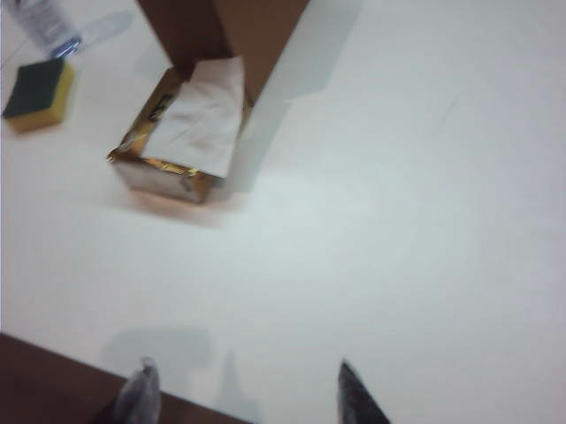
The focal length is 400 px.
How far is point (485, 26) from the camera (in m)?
0.483
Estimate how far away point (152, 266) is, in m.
0.402
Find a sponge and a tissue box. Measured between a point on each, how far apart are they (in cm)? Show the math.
Sponge: at (38, 92), depth ≈ 54.3 cm
Tissue box: at (182, 137), depth ≈ 40.6 cm
Gap across the image ≈ 24.5 cm
Depth gap = 54.3 - 40.6 = 13.7 cm
Straight-line distance = sqrt(gap across the image^2 + depth gap^2) = sqrt(24.5^2 + 13.7^2) = 28.1 cm
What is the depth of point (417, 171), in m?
0.401
